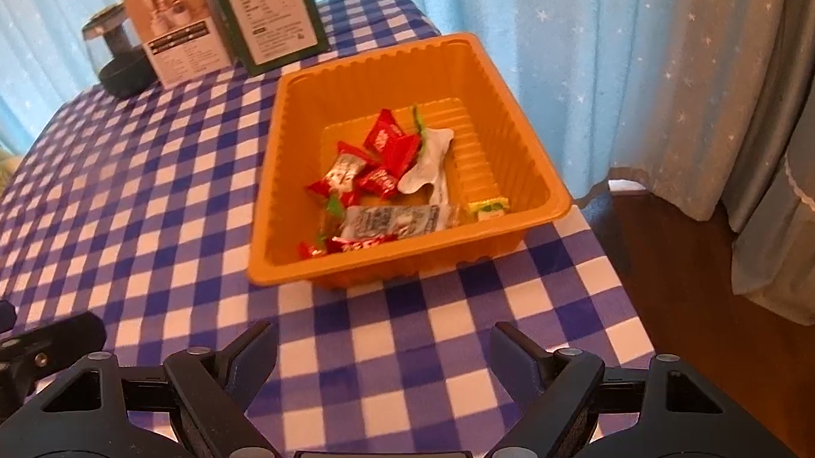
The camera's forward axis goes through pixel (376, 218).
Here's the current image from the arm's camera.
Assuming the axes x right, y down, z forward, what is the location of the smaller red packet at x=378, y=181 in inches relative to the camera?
[-0.1, -1.3, 15.0]
